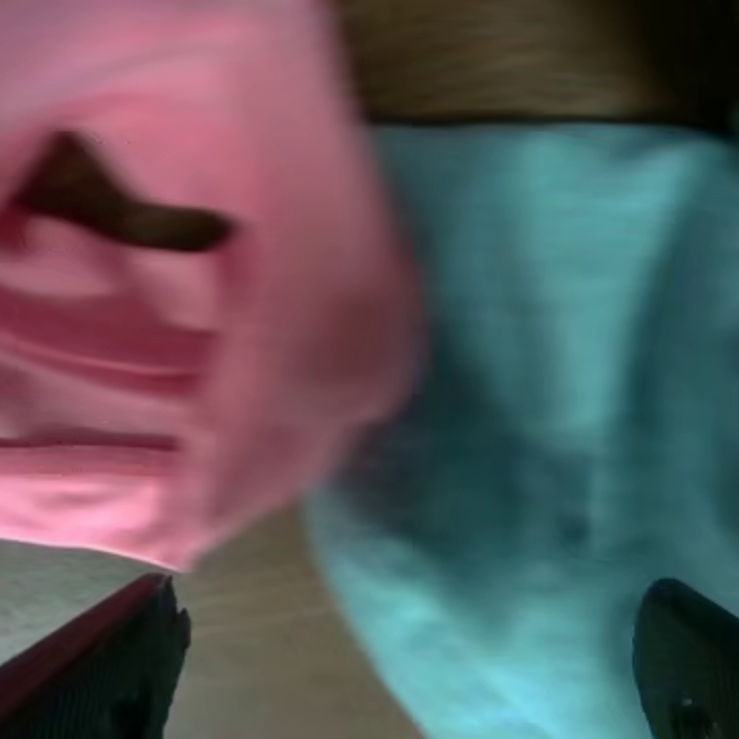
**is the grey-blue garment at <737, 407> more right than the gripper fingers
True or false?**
true

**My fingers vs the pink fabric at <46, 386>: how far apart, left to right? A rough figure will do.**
left 6 cm

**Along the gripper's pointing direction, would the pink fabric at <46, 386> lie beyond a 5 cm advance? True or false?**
false

